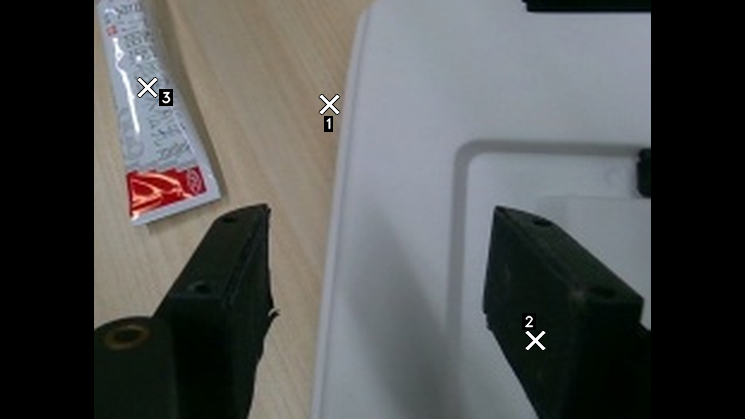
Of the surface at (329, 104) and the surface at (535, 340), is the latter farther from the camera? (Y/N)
N
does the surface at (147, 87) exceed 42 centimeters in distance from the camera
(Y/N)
N
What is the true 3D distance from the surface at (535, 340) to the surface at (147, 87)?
About 16.5 centimeters
